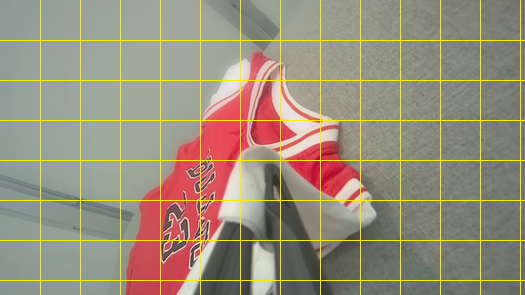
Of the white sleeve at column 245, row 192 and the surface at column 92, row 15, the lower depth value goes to the white sleeve at column 245, row 192.
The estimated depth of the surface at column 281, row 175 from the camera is 94 millimetres.
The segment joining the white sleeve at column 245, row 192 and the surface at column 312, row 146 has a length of 111 millimetres.
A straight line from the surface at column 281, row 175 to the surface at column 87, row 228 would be 1215 millimetres long.
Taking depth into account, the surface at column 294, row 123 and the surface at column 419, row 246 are 137 millimetres apart.
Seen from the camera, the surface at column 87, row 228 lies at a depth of 978 millimetres.
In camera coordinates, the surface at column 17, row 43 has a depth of 594 millimetres.
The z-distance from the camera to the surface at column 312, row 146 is 182 millimetres.
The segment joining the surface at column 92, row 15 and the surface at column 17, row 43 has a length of 232 millimetres.
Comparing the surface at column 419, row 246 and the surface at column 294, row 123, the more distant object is the surface at column 294, row 123.
